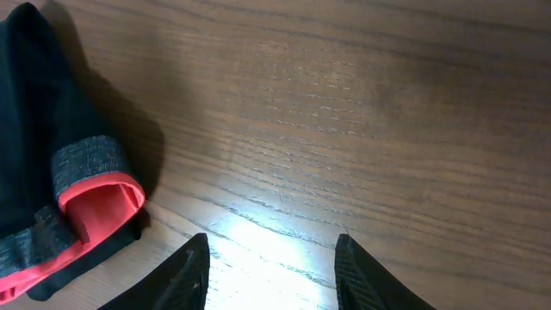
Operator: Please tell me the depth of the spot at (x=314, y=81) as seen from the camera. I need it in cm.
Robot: 20.7 centimetres
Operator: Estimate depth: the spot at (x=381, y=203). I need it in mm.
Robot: 197 millimetres
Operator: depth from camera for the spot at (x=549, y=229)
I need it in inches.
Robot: 6.7 inches
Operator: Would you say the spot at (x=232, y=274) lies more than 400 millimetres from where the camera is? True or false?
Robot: false
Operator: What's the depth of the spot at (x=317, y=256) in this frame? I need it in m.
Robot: 0.212 metres
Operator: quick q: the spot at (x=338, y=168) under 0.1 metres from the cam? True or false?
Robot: false
